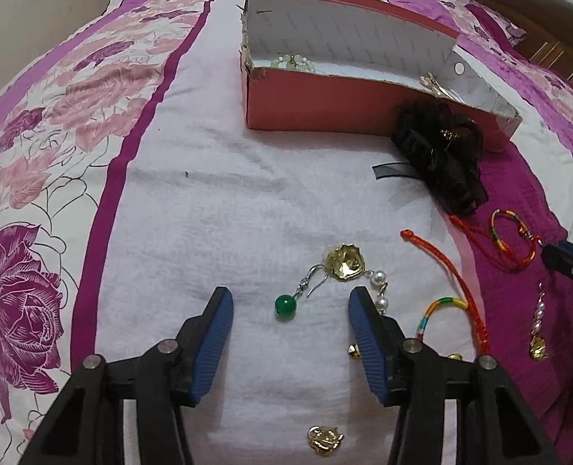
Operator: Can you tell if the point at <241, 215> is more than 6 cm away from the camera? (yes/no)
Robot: Yes
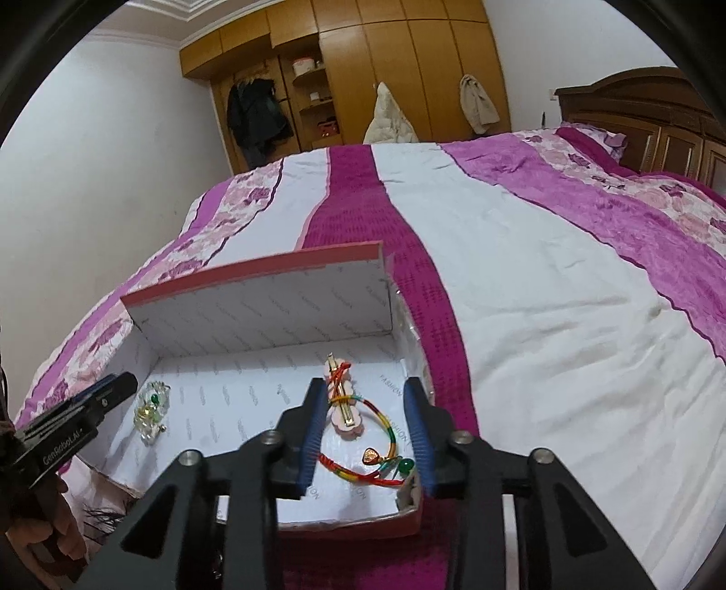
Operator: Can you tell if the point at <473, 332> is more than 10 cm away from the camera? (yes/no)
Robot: Yes
